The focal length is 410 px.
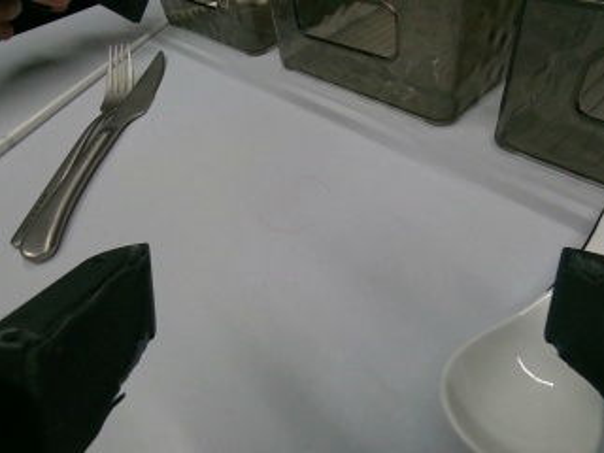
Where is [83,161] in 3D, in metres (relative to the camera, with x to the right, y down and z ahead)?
(-0.141, -0.042, 0.265)

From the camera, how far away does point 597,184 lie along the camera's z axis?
187 millimetres

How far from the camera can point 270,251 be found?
0.635ft

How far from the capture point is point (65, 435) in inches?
2.33

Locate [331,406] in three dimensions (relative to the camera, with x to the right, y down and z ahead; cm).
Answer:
(1.0, 6.2, 14.2)

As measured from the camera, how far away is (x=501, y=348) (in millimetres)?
142

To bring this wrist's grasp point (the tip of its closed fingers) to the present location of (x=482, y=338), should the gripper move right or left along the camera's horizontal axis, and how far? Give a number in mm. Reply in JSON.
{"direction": "right", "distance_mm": 53}

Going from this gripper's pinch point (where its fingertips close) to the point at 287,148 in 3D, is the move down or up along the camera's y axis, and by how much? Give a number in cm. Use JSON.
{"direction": "up", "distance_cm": 5.3}

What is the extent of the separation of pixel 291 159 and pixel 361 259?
84 millimetres

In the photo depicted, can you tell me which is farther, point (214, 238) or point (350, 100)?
point (350, 100)

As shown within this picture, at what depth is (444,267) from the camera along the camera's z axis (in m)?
0.171

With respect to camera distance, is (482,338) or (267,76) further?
(267,76)

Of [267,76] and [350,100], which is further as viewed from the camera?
[267,76]

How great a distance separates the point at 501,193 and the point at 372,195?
0.060 meters

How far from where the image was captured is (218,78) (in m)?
0.322

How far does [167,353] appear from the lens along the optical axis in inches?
6.54

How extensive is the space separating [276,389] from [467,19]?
0.190 metres

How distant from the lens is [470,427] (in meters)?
0.129

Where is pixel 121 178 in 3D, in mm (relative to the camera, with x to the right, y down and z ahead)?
(-111, -30, 253)

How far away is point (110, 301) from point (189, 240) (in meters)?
0.140

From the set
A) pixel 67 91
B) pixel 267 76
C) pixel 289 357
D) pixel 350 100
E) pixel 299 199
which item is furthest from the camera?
pixel 67 91

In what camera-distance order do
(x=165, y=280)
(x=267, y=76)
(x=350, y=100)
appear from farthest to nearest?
(x=267, y=76) > (x=350, y=100) > (x=165, y=280)

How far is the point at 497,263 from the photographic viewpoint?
16.8cm

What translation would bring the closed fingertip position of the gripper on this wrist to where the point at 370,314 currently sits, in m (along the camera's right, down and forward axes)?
(0.017, 0.028, 0.050)

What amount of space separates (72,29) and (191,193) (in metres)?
0.366

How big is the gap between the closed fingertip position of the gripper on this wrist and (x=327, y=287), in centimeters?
6.5

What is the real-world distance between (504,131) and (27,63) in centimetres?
44.7
